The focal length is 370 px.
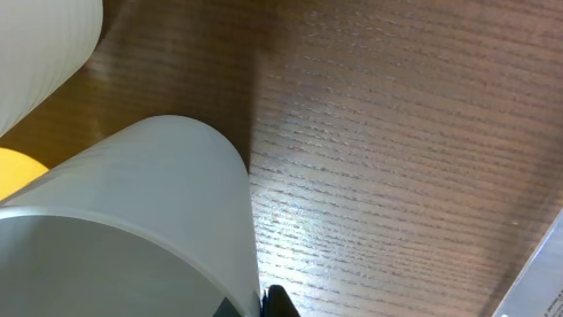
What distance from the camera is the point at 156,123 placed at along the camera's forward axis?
12.6 cm

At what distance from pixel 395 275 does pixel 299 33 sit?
0.115 m

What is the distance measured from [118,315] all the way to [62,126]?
0.075m

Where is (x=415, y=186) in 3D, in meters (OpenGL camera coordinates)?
(0.053, -0.011, -0.153)

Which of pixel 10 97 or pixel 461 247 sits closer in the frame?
pixel 10 97

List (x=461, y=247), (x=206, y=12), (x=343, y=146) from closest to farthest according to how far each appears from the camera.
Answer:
(x=206, y=12) < (x=343, y=146) < (x=461, y=247)

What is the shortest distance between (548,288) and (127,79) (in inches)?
6.79

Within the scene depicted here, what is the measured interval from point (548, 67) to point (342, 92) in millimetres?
69

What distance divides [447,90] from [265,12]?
6.9 cm

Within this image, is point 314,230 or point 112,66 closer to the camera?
point 112,66

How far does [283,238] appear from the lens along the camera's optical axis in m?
0.163

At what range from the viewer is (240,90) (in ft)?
0.444

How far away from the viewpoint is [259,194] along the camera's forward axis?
0.153m

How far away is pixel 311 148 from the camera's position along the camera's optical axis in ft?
0.477

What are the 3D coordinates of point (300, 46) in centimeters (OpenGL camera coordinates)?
(0.6, 3.8, -12.9)

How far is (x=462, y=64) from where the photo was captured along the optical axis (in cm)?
13.3

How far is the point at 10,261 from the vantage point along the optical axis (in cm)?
9.8

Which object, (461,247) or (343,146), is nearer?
(343,146)

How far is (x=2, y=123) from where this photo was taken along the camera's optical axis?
0.074 m

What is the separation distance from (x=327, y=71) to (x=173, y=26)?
0.180 feet

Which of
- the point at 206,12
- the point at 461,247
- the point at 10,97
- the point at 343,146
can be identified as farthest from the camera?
the point at 461,247

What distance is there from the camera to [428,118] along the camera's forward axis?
141 mm

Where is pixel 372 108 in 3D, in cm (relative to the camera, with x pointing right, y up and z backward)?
(3.3, 1.8, -13.9)
